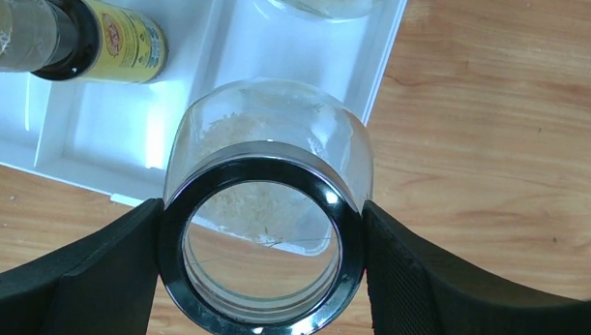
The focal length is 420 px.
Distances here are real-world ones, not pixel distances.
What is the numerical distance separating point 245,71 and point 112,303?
0.193 m

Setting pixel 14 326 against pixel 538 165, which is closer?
pixel 14 326

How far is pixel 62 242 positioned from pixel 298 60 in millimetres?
210

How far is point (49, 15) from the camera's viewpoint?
5.26 inches

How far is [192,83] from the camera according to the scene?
0.268 meters

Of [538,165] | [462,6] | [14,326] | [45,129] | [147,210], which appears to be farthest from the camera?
[538,165]

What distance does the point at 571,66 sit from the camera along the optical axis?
282 millimetres

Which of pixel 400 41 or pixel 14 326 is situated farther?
pixel 400 41

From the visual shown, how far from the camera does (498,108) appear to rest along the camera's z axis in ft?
0.937

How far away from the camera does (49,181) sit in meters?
0.282

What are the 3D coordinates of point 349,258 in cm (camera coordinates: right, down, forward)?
(1.7, 2.8, 13.1)

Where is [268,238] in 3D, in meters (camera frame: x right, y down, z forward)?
(-0.010, 0.025, 0.146)

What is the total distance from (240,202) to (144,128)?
16.4cm

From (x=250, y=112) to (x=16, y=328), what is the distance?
0.104 meters

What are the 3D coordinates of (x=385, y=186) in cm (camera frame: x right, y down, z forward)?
(6.2, 1.3, 29.3)

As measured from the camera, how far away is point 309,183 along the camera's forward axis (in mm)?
126

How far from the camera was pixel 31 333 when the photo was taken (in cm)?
6.9

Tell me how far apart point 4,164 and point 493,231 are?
32.5cm

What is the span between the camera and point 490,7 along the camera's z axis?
0.271 meters

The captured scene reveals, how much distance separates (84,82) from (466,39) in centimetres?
25.3

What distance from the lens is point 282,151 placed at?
128mm

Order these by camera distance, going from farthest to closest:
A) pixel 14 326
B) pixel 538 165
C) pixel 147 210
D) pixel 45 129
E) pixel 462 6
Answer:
pixel 538 165
pixel 462 6
pixel 45 129
pixel 147 210
pixel 14 326
